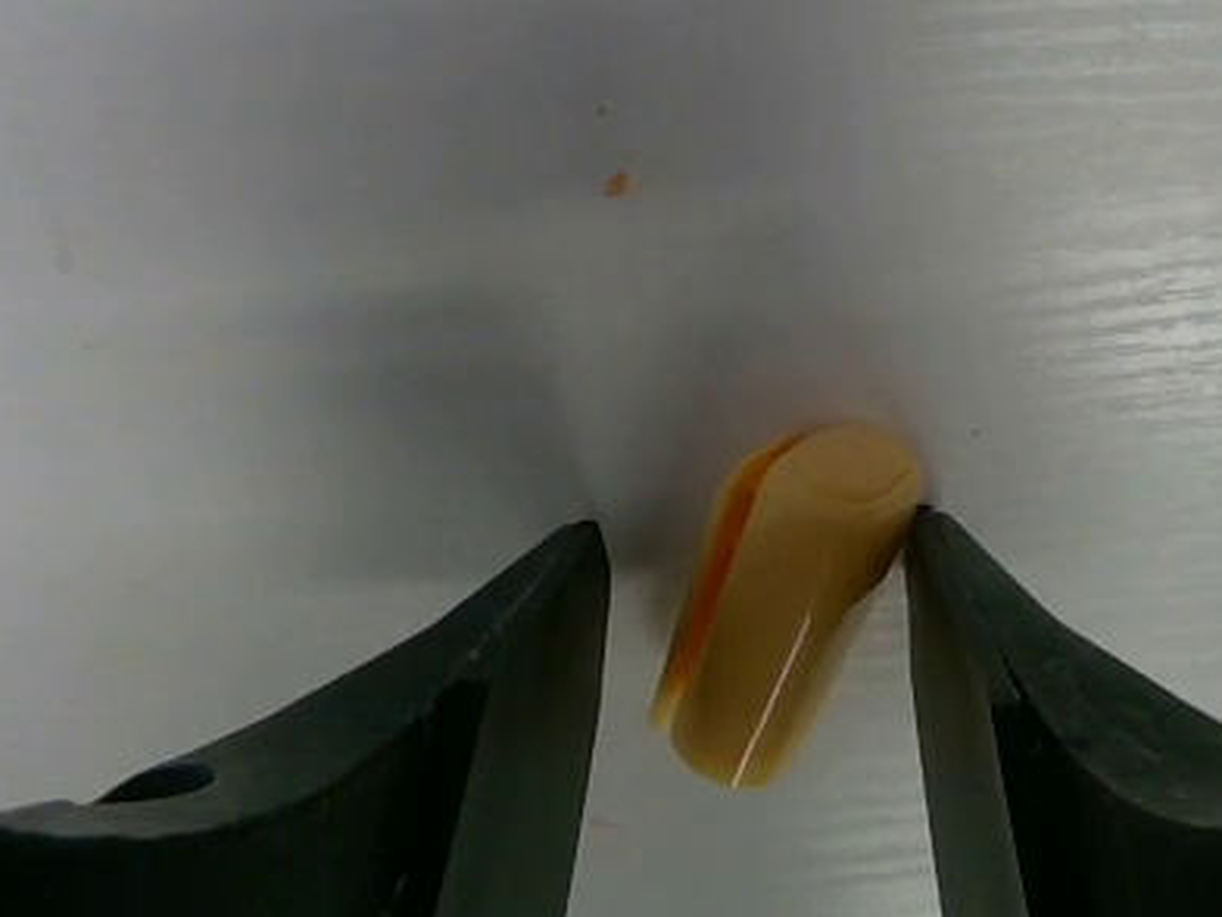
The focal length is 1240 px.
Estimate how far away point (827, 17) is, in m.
0.12
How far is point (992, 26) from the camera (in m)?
0.12
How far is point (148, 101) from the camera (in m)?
0.12
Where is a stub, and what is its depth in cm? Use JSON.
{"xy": [790, 631], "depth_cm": 14.2}
